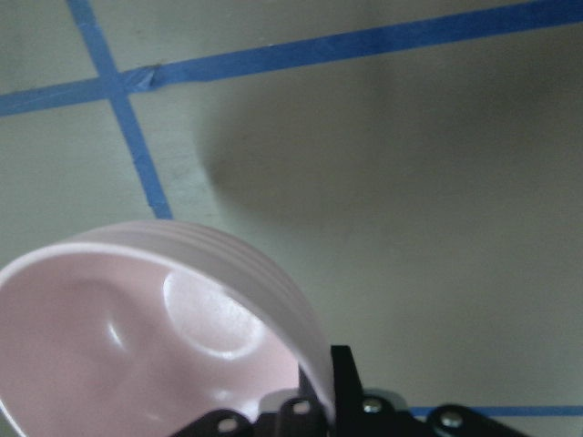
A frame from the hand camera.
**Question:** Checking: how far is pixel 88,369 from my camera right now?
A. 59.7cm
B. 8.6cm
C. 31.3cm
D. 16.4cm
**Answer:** D.

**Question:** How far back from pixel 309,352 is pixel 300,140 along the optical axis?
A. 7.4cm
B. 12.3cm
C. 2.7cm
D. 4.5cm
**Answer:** A.

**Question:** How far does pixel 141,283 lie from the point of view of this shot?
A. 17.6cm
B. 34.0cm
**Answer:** A.

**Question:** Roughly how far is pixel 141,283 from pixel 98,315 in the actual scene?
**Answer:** 2.0cm

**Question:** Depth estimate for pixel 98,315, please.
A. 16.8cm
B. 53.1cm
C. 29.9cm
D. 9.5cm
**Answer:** A.

